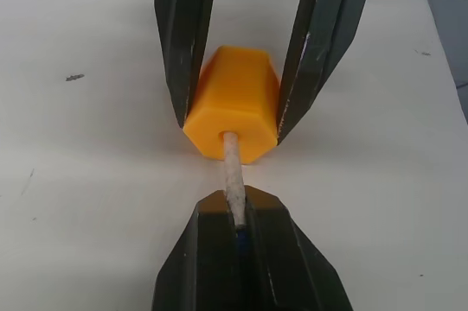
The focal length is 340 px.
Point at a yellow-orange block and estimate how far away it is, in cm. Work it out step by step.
Pixel: (235, 104)
Edge pixels: (195, 97), (276, 111)
Apparent size = √((276 - 195)² + (111 - 97)²) = 82 px
Physical size ≈ 2.7 cm
Distance from the camera = focal length × physical size / apparent size = 340 × 2.7 / 82 = 11.2 cm
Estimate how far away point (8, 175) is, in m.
0.125
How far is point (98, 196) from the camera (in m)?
0.120
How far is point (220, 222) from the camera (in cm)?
7.3
